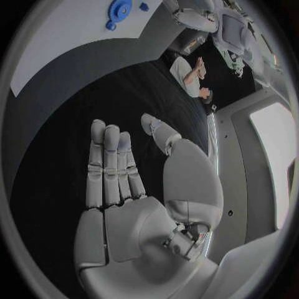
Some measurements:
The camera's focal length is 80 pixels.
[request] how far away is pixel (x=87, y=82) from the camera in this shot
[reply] I'd estimate 22.0 cm.
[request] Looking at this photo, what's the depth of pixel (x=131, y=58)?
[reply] Around 32.7 cm.
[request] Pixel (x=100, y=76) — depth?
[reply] 26.1 cm, roughly.
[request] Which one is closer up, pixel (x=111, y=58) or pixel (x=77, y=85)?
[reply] Pixel (x=77, y=85) is closest.
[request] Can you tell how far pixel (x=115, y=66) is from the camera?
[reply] It's 29.2 cm away.
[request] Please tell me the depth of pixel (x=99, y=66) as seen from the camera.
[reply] Looks like 21.1 cm.
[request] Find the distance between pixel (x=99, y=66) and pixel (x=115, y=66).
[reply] Looks like 10.5 cm.
